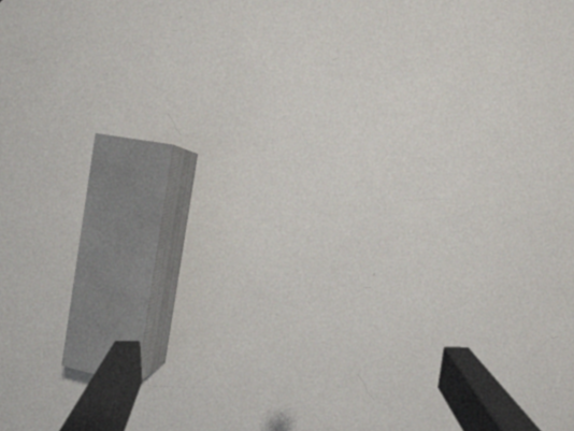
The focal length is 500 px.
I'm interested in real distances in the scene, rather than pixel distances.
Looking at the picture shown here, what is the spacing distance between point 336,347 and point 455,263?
7.1cm

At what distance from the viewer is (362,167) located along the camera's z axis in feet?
0.83

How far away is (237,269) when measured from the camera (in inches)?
10.37

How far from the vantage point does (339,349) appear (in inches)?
10.06

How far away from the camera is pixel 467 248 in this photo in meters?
0.25

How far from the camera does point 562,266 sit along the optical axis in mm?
241

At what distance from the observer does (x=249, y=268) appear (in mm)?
262

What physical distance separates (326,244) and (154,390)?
0.12 meters

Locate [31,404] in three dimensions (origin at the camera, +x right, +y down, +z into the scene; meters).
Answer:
(-0.149, 0.110, 0.281)

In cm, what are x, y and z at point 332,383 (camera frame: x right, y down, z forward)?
(2.3, 8.6, 25.6)

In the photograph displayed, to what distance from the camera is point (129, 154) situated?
0.23 meters

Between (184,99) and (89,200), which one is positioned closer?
(89,200)

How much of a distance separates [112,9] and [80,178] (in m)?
0.10

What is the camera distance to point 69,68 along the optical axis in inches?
10.94

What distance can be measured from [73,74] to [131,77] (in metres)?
0.04

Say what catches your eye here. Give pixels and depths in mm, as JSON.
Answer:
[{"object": "block", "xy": [129, 250], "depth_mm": 234}]
